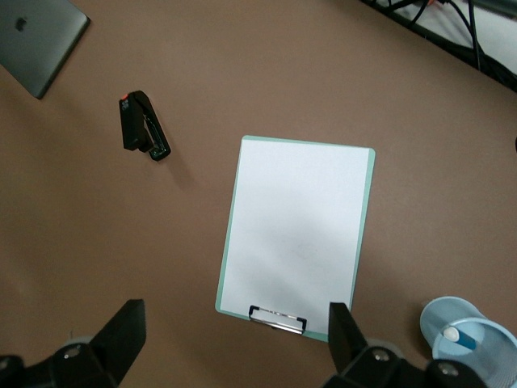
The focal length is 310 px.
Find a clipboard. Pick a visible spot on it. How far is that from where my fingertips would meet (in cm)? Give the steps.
Where the fingertips would meet: at (239, 309), depth ≈ 16.4 cm
Clipboard: at (302, 191), depth ≈ 50.9 cm
Forward = object depth - fingertip depth = 50.9 - 16.4 = 34.5 cm
Right of the fingertips ≈ 7.9 cm
Down from the fingertips ≈ -6.6 cm
Distance = sqrt(forward^2 + right^2 + down^2) = sqrt(34.5^2 + 7.9^2 + (-6.6)^2) = 36.0 cm
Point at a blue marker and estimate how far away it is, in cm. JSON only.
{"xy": [453, 335], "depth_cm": 33.8}
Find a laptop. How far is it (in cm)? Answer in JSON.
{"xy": [40, 30], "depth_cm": 68.6}
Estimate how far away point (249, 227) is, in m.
0.53
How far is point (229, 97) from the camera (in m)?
0.56
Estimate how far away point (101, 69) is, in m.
0.65
